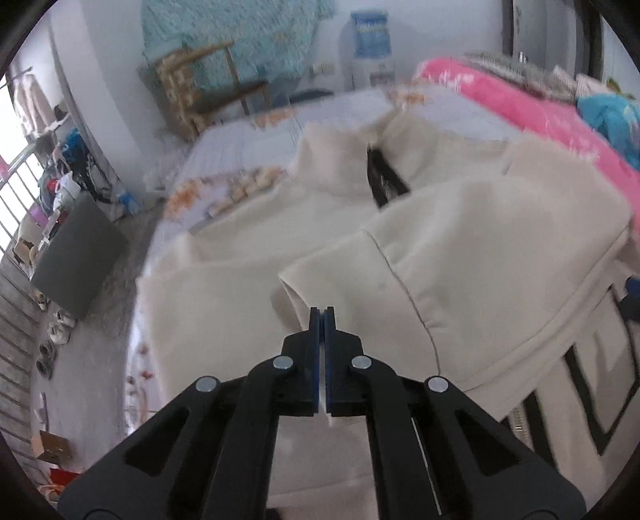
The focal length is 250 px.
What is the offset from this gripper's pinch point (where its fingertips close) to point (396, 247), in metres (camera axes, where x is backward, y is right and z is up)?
(-0.026, 0.049, 0.041)

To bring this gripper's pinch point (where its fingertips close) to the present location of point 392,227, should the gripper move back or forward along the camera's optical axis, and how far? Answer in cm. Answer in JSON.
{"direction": "forward", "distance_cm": 3.5}

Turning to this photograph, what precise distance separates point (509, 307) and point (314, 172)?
20.3cm

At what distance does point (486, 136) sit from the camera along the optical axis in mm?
278

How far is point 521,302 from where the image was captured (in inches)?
4.59

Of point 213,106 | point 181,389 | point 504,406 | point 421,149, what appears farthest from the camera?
point 213,106

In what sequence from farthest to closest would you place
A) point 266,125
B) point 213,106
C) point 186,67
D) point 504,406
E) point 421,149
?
point 186,67 → point 213,106 → point 266,125 → point 421,149 → point 504,406

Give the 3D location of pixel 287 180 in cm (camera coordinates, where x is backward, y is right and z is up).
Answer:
(-24.1, -3.4, 7.7)

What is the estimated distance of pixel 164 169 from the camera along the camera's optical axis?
1179 millimetres

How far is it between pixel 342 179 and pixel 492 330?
0.588ft

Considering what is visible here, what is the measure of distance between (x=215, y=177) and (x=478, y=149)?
36.9 cm

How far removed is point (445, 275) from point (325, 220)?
0.121 m

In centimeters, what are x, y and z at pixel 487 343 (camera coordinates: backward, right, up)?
(-11.3, 9.7, -5.1)

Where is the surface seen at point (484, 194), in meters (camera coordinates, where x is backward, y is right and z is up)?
(-0.154, 0.124, 0.047)

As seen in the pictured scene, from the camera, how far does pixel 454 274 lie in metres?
0.133

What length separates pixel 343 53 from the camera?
137.4 cm

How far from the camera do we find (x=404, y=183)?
22.6 centimetres

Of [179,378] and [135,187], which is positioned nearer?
[179,378]

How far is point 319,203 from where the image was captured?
0.231 m

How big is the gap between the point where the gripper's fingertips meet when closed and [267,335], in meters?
0.044

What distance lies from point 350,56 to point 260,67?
674 millimetres

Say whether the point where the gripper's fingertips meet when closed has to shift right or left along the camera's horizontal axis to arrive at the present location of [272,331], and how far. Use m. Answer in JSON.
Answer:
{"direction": "left", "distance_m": 0.032}

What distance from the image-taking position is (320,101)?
44.8 cm

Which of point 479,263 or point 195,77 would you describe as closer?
point 479,263

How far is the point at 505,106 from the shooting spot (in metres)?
0.325

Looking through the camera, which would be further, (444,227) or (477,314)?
(444,227)

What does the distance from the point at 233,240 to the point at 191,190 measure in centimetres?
15.0
